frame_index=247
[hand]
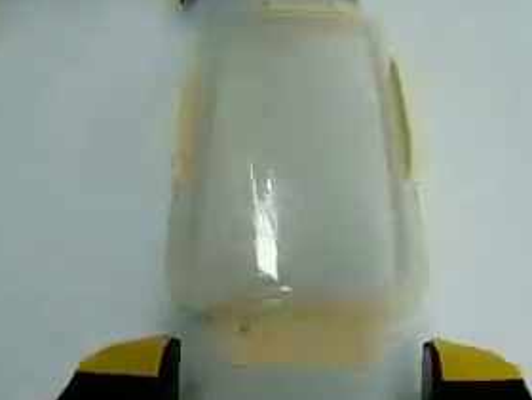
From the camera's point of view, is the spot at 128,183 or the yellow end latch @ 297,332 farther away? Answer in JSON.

{"value": "spot at 128,183"}

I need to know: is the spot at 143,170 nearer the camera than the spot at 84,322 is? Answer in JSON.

{"value": false}

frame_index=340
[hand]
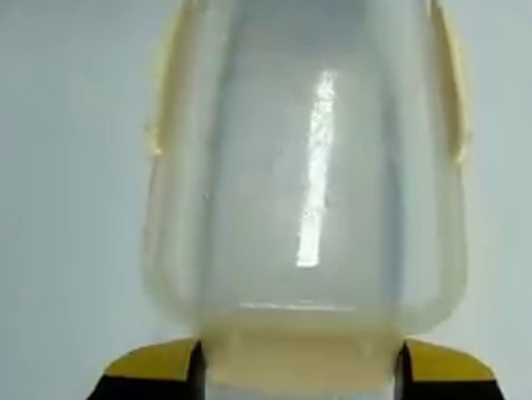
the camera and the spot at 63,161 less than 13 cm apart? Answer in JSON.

{"value": false}

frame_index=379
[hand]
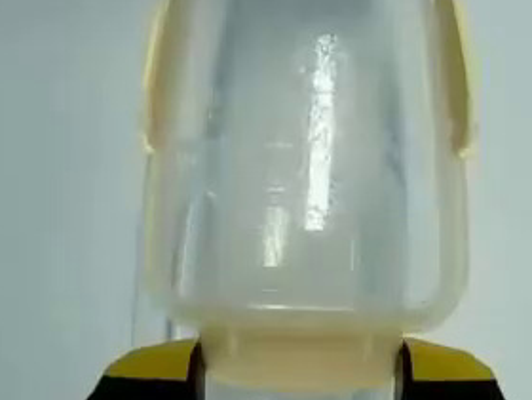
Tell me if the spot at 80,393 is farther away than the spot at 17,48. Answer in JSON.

{"value": false}

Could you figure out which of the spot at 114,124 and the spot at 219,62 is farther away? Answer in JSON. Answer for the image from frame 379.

{"value": "spot at 114,124"}

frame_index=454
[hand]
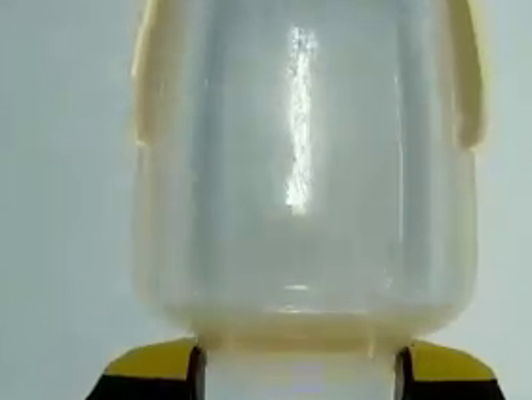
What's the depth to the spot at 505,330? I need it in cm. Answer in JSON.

{"value_cm": 17.2}

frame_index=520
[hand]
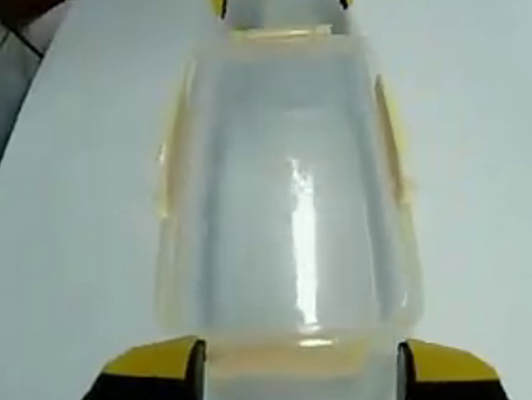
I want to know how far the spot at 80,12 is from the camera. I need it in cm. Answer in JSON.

{"value_cm": 39.8}

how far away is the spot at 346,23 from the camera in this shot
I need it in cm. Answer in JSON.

{"value_cm": 32.9}

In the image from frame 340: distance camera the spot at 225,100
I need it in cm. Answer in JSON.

{"value_cm": 18.9}

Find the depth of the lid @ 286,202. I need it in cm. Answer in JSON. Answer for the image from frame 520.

{"value_cm": 25.5}

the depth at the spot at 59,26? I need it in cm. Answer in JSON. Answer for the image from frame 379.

{"value_cm": 25.5}

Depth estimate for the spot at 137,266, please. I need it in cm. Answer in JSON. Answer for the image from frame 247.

{"value_cm": 17.3}

